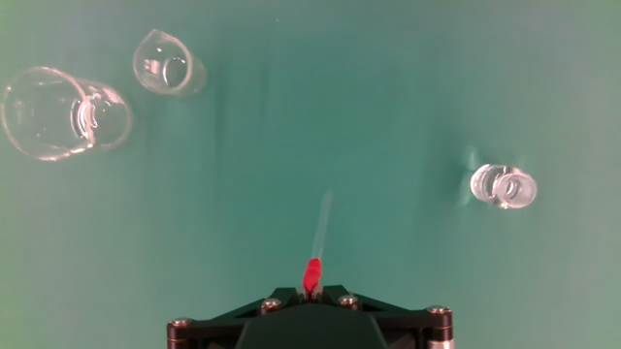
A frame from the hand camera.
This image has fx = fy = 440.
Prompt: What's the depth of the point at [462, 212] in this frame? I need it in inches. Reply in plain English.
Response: Approximately 21.1 in.

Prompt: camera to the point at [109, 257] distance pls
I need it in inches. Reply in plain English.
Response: Maybe 21.5 in.

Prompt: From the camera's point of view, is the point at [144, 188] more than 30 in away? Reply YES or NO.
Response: NO

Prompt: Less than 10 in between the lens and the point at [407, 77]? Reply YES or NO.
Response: NO

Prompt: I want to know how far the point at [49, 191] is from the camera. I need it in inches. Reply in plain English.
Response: Approximately 21.2 in.

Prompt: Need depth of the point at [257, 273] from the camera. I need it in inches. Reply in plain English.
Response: The point at [257, 273] sits about 21.5 in away.

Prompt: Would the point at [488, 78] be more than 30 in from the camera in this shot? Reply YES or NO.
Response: NO

